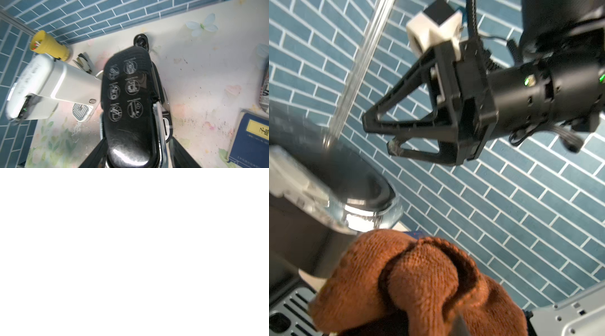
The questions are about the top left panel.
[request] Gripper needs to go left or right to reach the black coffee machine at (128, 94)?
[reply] My answer: left.
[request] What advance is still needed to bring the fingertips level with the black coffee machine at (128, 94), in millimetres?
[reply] 55 millimetres in the pointing direction.
